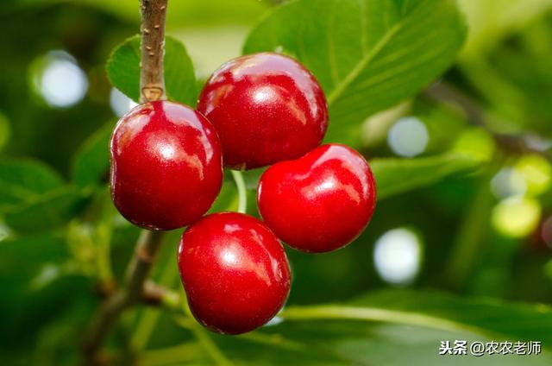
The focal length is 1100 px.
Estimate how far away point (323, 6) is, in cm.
24.6
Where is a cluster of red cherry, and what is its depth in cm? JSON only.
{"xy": [286, 190], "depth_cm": 20.5}
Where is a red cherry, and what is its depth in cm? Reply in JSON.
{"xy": [265, 110], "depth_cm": 20.4}
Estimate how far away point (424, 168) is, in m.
0.269
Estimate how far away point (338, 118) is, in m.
0.254
